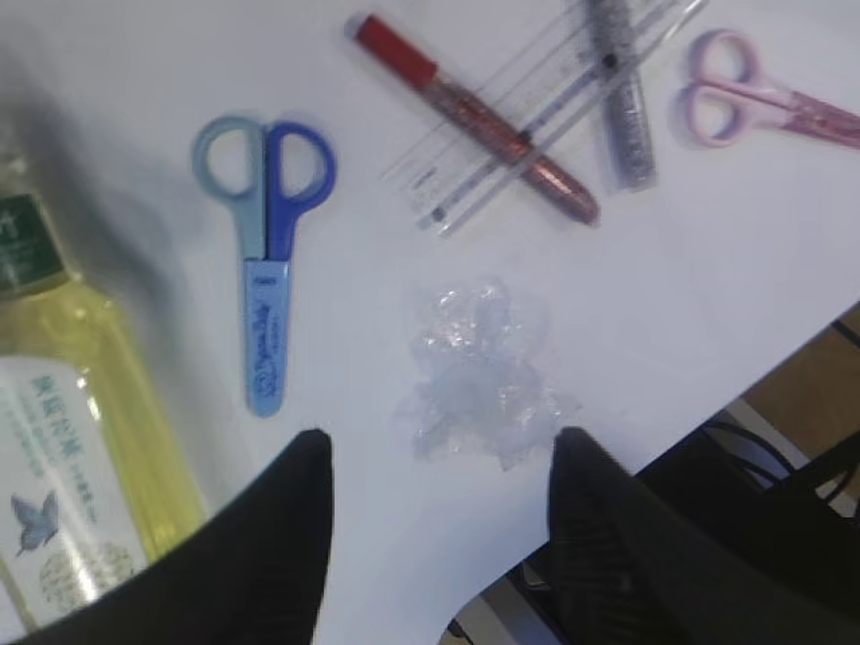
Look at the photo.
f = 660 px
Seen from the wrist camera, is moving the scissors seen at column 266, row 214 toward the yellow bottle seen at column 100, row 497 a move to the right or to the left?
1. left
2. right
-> 1
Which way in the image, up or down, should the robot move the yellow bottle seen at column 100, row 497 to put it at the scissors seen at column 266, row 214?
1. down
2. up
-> 2
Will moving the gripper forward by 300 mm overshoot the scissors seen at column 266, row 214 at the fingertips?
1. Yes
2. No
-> 1
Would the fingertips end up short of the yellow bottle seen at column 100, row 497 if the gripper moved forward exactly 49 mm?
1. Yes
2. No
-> 1
